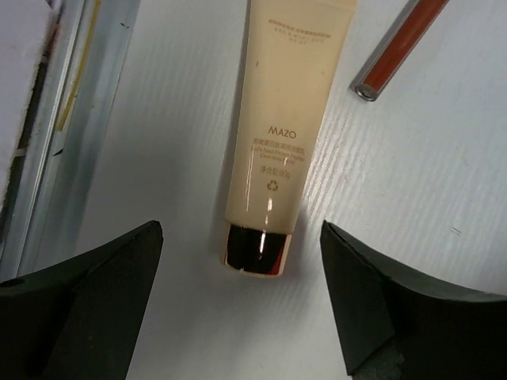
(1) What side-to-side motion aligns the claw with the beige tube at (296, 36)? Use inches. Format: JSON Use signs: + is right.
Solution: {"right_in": 1.1}
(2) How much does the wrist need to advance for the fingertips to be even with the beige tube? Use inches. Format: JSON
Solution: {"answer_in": 2.9}
